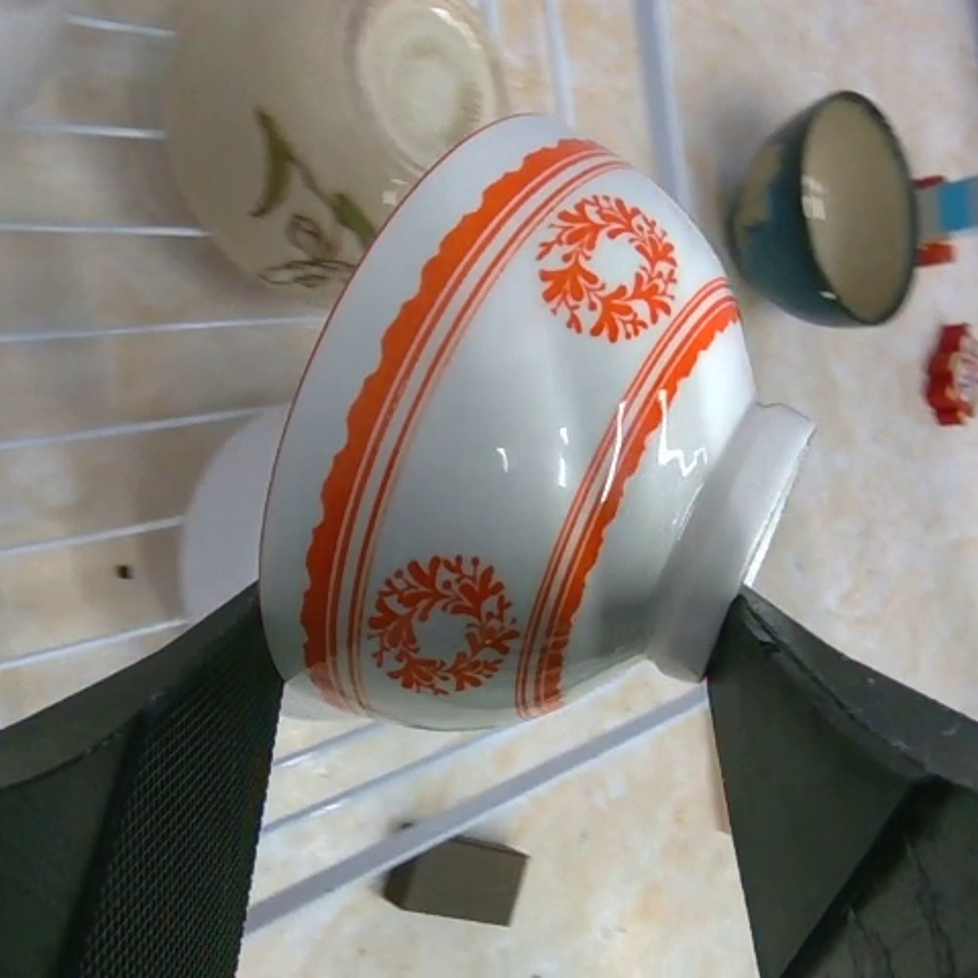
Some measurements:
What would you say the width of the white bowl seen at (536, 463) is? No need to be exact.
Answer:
~7cm.
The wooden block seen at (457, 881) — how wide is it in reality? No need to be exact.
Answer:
~3cm.
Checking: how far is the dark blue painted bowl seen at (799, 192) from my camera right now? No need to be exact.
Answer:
~43cm.
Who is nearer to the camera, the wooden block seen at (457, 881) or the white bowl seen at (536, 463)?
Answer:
The white bowl.
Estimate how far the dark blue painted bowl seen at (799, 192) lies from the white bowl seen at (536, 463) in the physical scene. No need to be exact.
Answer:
~38cm.
